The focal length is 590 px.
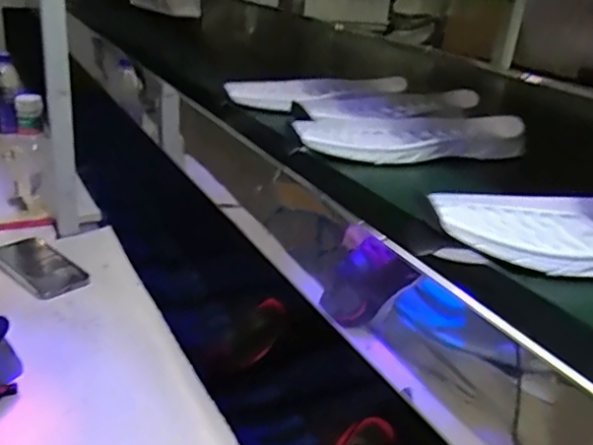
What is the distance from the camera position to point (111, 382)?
0.676 metres

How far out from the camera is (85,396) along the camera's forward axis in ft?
2.149

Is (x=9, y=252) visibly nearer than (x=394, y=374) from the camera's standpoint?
No

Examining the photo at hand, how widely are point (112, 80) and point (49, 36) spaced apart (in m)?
0.580

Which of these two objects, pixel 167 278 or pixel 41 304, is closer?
pixel 41 304

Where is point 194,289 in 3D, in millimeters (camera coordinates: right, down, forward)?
(-184, 122, 1059)

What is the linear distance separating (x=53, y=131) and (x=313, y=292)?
54.5 cm

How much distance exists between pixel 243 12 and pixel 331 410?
7.569 feet

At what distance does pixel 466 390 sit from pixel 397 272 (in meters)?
0.236

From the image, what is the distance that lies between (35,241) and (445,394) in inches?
27.48

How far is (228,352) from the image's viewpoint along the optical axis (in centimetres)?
78.5

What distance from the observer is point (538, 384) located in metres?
1.033

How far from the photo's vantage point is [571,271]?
350 mm

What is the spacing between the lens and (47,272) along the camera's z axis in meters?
0.881

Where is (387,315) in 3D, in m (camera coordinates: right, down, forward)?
(0.139, 0.142, 0.897)

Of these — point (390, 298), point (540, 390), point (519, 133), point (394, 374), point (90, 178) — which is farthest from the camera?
point (90, 178)

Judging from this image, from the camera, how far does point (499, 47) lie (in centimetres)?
131.0

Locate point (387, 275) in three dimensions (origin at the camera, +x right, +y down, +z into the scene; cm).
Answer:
(12.6, 7.3, 81.1)

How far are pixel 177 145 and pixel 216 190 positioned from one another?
0.323 meters

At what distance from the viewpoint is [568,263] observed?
1.151ft

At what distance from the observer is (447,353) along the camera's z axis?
89.8 cm

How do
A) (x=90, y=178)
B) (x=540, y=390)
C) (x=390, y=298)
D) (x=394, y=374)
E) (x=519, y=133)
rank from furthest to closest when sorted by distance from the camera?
(x=90, y=178)
(x=540, y=390)
(x=390, y=298)
(x=394, y=374)
(x=519, y=133)

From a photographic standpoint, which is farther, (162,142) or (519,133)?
(162,142)
